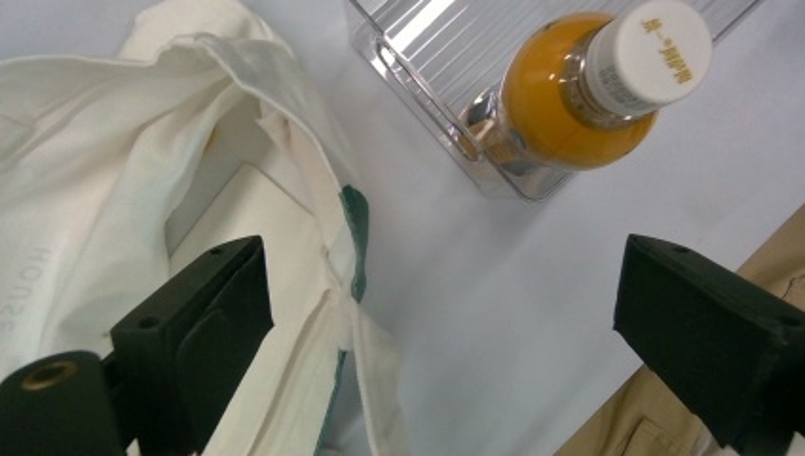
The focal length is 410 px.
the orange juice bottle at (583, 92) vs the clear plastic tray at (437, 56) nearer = orange juice bottle
